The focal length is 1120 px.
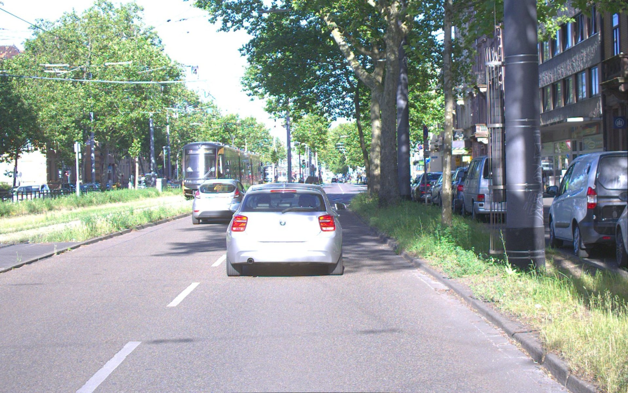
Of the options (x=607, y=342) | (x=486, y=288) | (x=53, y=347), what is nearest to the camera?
(x=607, y=342)

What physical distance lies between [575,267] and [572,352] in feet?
26.4

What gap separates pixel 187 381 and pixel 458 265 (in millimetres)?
8740

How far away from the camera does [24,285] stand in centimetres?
1609

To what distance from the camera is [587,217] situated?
17.6m

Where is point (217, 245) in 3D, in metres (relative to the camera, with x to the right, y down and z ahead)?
(-2.10, 1.16, 24.83)

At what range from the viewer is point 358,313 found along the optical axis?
495 inches

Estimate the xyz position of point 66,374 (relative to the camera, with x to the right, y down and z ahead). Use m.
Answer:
(-1.96, 1.44, 8.97)

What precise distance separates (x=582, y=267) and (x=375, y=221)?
1801 centimetres

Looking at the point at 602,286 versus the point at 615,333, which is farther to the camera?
the point at 602,286

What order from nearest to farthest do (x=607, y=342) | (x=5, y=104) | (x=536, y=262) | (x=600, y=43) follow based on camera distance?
(x=607, y=342), (x=536, y=262), (x=600, y=43), (x=5, y=104)

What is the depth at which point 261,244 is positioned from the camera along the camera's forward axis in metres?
15.9

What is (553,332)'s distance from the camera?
9537 mm

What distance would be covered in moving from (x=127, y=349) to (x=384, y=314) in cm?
334

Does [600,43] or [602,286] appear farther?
[600,43]

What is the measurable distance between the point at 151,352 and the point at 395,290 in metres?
5.51

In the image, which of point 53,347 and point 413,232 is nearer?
point 53,347

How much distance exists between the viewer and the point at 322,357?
9.73m

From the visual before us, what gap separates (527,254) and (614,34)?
35.7 meters

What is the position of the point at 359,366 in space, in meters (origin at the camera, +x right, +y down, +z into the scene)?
(0.39, 1.40, 9.07)

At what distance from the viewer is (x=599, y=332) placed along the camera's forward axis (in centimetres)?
895

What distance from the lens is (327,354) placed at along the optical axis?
9.73 metres

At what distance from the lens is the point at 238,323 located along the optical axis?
11715mm
